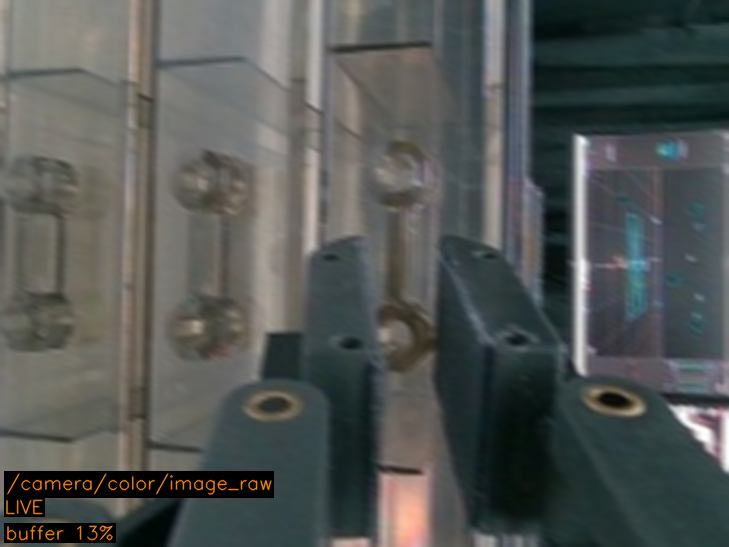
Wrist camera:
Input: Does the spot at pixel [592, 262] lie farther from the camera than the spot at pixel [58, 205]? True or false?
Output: True.
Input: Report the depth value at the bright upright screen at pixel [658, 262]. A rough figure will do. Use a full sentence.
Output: The distance from the camera to the bright upright screen at pixel [658, 262] comes out to 165 cm.
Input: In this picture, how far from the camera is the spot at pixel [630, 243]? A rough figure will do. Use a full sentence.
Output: The range from the camera to the spot at pixel [630, 243] is 166 cm.
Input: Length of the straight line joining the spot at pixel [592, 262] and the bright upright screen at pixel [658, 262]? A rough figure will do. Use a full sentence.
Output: Taking depth into account, the spot at pixel [592, 262] and the bright upright screen at pixel [658, 262] are 15 cm apart.
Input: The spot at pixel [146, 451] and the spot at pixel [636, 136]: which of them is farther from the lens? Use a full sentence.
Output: Between the spot at pixel [146, 451] and the spot at pixel [636, 136], the greater distance from the camera belongs to the spot at pixel [636, 136].
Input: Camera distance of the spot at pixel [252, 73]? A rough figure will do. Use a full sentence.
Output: In camera coordinates, the spot at pixel [252, 73] has a depth of 12 cm.
